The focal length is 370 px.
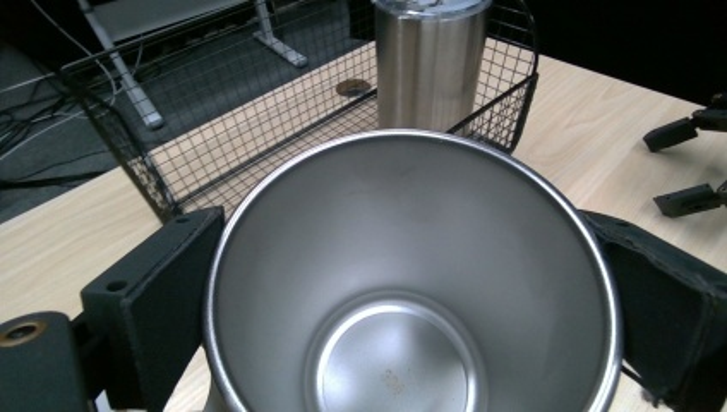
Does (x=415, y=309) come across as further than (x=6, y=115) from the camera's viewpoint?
No

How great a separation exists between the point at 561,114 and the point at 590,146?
0.215 feet

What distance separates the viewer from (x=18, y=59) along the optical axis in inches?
65.22

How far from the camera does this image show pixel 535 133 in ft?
1.42

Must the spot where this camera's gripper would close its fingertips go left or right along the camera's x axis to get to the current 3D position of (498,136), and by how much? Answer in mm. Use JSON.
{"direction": "right", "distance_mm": 135}

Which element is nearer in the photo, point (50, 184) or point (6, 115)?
point (50, 184)

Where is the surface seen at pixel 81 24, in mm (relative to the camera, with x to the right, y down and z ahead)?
(-1174, -754, 1535)

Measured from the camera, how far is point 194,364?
0.28 meters

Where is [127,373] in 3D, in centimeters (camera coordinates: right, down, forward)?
(-3.9, 2.7, 6.1)

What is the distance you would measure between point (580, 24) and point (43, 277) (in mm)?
962

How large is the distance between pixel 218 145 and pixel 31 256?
0.21 m

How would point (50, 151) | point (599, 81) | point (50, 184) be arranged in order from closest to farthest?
point (599, 81), point (50, 184), point (50, 151)

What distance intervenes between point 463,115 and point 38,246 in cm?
43.0

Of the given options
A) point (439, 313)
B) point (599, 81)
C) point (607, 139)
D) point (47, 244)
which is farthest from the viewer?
point (599, 81)

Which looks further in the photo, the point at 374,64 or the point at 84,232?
the point at 374,64

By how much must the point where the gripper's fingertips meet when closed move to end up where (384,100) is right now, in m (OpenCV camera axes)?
(0.009, -0.100, 0.212)

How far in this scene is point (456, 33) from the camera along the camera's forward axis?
0.26 m

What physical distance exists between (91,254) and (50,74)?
6.544ft

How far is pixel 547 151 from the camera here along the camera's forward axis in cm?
41.0

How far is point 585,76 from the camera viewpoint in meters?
0.51

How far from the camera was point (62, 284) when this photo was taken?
1.100 ft

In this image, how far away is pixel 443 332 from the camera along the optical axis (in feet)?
0.36

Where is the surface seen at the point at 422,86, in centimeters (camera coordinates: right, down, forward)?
(4.6, -9.4, 29.2)

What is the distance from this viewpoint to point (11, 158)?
1.48 metres

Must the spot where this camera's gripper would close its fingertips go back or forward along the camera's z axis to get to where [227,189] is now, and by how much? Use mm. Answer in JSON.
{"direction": "forward", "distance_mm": 288}

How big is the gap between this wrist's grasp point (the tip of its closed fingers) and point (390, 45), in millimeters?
209

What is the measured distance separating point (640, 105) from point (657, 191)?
6.10 inches
